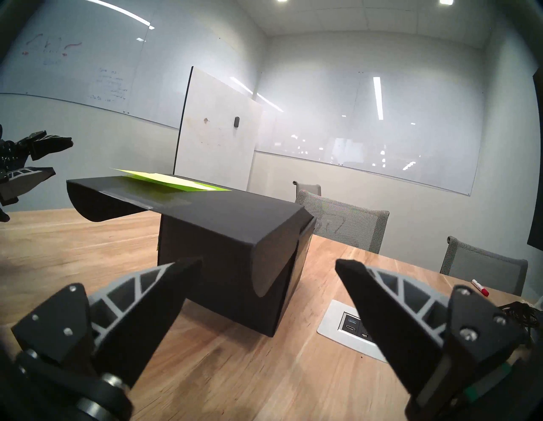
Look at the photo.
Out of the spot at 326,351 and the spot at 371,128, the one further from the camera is the spot at 371,128.
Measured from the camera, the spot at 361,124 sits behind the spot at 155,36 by 0.76 m.
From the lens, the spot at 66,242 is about 0.37 m away.
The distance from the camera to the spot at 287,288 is 0.27 m.
